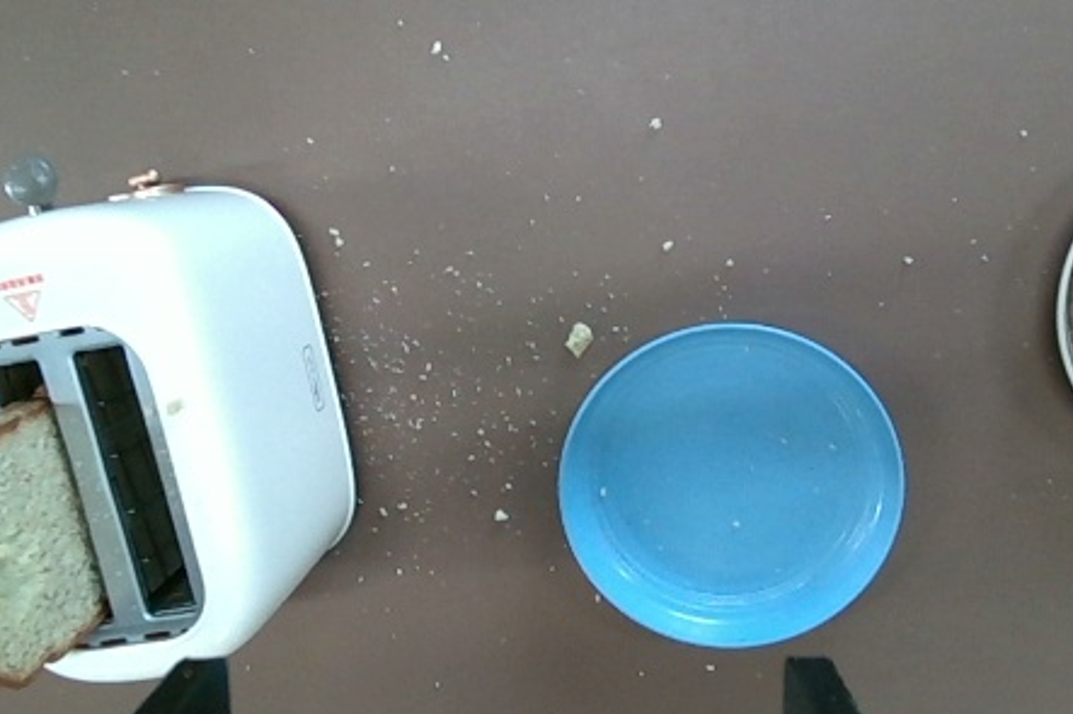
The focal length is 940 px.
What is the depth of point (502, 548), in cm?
58.5
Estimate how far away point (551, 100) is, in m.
0.531
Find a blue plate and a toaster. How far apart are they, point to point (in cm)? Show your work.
Blue plate: at (732, 458), depth: about 55.6 cm
Toaster: at (156, 306), depth: about 40.5 cm
Gap in the image plane: about 28.9 cm
Depth gap = 55.6 - 40.5 = 15.1 cm
Total distance = sqrt(gap in the image plane^2 + depth gap^2) = sqrt(28.9^2 + 15.1^2) = 32.6 cm
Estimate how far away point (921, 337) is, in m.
0.540
